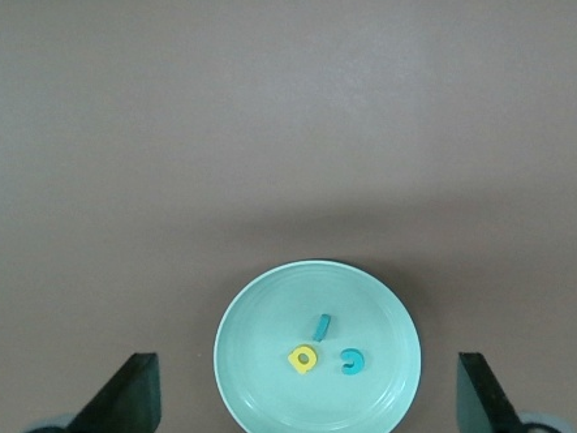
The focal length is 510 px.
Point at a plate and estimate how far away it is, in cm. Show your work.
Position in the image: (324, 414)
Opposite edges: (214, 359), (420, 359)
Apparent size = 420 - 214 = 206 px
Real size ≈ 19.7 cm
Distance from the camera = focal length × real size / apparent size = 510 × 19.7 / 206 = 48.8 cm
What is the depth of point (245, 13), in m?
0.482
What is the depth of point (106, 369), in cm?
51.3
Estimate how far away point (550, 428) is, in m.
0.106
